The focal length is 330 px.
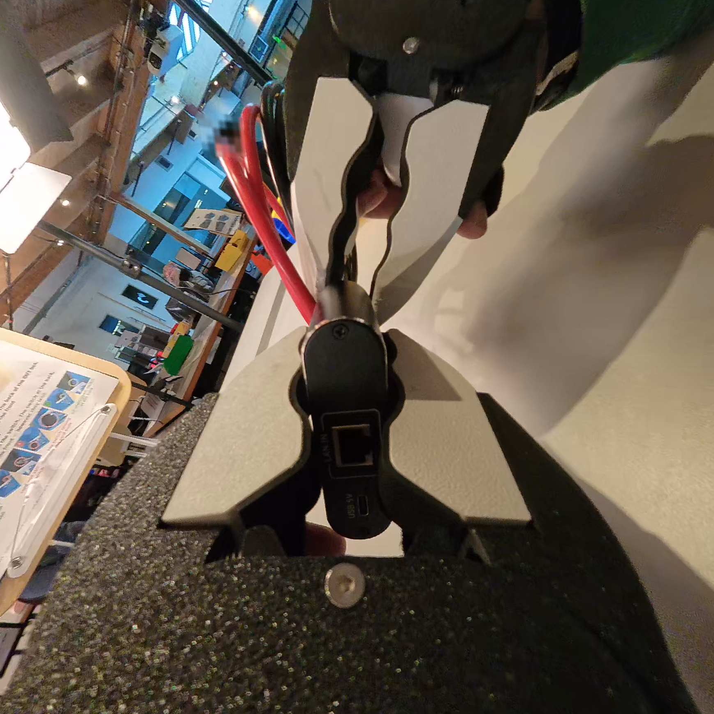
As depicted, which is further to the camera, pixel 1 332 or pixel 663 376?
pixel 1 332

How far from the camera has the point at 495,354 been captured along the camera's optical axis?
8.13 inches

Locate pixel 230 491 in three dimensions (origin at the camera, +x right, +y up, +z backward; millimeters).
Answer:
(-26, -27, -66)

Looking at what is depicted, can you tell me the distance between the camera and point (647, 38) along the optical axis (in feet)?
0.580

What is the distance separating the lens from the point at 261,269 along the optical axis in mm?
4575

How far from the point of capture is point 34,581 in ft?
5.436

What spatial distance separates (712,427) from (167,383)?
217.3 centimetres

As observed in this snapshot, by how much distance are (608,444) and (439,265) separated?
0.639ft

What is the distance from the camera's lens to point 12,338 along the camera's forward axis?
1.503 feet

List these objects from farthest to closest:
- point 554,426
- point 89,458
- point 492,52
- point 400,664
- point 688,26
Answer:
point 89,458, point 688,26, point 554,426, point 492,52, point 400,664

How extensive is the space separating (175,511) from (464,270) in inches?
10.02

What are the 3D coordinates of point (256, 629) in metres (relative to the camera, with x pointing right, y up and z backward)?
(-0.014, -0.037, -0.044)

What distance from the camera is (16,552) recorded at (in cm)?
36.8

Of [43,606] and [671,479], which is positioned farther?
[671,479]

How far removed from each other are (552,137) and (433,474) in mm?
301

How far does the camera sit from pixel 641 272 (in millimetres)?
165

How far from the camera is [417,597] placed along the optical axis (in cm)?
4.8
